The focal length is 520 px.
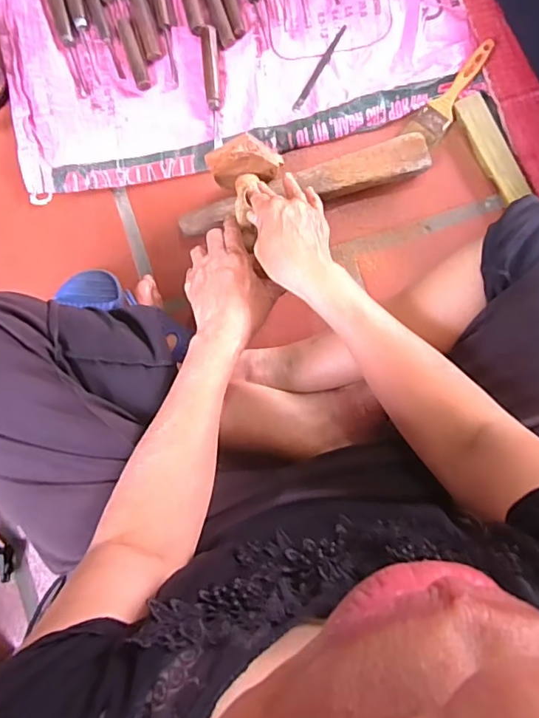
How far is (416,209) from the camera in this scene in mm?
685

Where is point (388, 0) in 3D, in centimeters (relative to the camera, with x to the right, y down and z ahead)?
(16.2, -48.8, 68.0)

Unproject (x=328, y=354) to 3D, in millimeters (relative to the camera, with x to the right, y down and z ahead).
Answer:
(69, -5, 597)

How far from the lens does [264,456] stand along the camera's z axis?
57.9cm

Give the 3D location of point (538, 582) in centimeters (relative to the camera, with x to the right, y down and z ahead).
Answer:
(12.5, 10.3, 23.8)

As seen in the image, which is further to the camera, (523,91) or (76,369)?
(523,91)

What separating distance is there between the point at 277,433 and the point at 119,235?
0.338 meters

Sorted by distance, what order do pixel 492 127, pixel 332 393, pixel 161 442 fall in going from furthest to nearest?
pixel 492 127 > pixel 332 393 > pixel 161 442

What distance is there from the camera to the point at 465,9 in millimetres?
680

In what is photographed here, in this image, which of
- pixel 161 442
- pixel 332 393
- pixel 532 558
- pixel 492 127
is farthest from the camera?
pixel 492 127

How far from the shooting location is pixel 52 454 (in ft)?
1.552

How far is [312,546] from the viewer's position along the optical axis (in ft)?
1.170

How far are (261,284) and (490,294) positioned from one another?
23.2 centimetres

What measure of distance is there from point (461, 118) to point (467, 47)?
9.9 centimetres

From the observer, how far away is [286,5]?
692 mm

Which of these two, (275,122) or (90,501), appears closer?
(90,501)

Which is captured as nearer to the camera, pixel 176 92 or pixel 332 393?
pixel 332 393

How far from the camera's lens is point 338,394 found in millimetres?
597

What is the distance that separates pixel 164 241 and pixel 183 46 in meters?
0.268

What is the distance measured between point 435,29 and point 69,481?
2.351 feet

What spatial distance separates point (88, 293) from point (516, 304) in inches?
19.50

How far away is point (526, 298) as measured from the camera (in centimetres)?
46.6

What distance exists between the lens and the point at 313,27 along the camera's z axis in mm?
691
